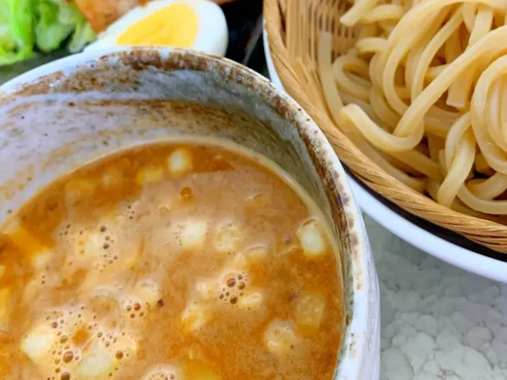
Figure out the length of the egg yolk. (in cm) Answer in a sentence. At full length, the egg yolk measures close to 3.0 cm.
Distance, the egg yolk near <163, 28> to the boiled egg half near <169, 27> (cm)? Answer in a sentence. A straight line from the egg yolk near <163, 28> to the boiled egg half near <169, 27> would be 0.3 cm long.
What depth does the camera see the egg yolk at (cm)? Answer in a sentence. The egg yolk sits 41.0 cm from the camera.
